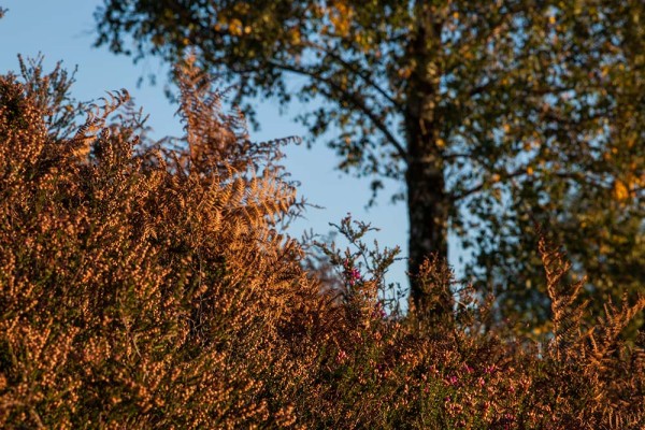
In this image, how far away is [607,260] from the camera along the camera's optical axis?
1077 inches

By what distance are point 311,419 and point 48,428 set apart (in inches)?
101

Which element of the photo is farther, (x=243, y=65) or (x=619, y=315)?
(x=243, y=65)

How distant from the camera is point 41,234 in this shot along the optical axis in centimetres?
729

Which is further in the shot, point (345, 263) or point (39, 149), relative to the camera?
point (345, 263)

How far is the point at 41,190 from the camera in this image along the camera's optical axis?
809cm

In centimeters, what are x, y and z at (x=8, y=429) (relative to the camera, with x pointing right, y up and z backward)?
(-110, -75, -595)

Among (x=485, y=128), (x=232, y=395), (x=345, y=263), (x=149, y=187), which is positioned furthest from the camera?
(x=485, y=128)

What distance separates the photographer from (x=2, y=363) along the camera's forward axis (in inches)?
259

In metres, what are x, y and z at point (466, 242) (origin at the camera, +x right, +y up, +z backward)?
(2.15, -0.41, -25.58)

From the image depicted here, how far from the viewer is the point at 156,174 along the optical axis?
9898 mm

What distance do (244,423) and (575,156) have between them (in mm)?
18913

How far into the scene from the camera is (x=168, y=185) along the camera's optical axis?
10.3 m

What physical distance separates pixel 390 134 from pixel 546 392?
17102 millimetres

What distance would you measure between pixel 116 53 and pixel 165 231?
1915 cm

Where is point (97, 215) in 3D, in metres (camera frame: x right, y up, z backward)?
(-1.09, 0.00, -8.24)

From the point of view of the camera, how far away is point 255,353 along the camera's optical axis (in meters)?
8.52

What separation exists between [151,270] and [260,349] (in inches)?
73.9

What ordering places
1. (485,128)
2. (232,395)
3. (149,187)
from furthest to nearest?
1. (485,128)
2. (149,187)
3. (232,395)

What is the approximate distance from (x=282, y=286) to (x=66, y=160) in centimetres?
144

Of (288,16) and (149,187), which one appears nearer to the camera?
(149,187)

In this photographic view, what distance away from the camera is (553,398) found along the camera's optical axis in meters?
9.87

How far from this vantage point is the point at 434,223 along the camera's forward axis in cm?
2539
